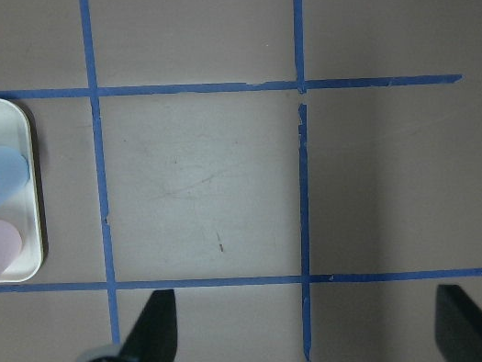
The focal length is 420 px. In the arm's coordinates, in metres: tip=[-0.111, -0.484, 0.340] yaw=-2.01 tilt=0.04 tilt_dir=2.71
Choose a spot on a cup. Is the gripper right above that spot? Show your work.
Cup: at (2, 171)
Where the gripper would land: (280, 147)
Error right in the image: about -0.304 m
Error up in the image: about -0.014 m
Image right, in the arm's axes = (cos(yaw), sin(yaw)) = (cos(-2.01), sin(-2.01)) = (-0.425, -0.905)
Image up, in the arm's axes = (-sin(yaw), cos(yaw)) = (0.905, -0.425)
Move = error right * image right + error up * image up = -0.304 * (-0.425, -0.905) + (-0.014) * (0.905, -0.425) = (0.117, 0.281) m
Goal = tip + move = (-0.111, -0.484) + (0.117, 0.281) = (0.006, -0.203) m
Length of the move = sqrt(0.117^2 + 0.281^2) = 0.304 m
Lined up (within 0.02 m)? 0.304 >= 0.02, so no
